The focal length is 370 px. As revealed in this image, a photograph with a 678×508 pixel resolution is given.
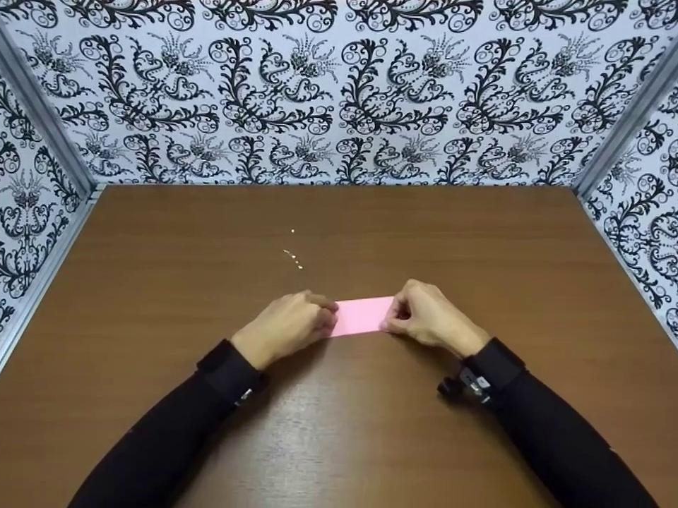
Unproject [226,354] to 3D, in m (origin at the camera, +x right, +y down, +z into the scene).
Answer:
(-0.149, 0.133, 0.478)

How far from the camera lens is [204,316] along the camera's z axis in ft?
2.271

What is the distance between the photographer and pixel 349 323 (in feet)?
2.094

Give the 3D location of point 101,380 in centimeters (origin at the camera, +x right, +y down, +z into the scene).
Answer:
(-44.2, 23.6, 66.0)

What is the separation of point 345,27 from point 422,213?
0.411 m

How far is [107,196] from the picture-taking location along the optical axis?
0.811 m

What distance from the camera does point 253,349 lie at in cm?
48.3

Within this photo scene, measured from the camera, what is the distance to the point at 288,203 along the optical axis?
2.791 ft

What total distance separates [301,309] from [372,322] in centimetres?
16.0

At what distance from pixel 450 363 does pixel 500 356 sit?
0.360ft

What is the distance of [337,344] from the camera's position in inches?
24.11

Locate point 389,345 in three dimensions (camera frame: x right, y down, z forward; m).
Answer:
(0.083, 0.150, 0.613)

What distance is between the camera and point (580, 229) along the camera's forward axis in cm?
81.2

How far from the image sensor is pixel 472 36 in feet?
2.150

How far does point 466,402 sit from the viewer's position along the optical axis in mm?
542

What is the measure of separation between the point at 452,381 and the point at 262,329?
288 millimetres

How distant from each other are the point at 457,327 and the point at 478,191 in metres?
0.488

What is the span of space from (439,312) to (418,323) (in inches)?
1.49
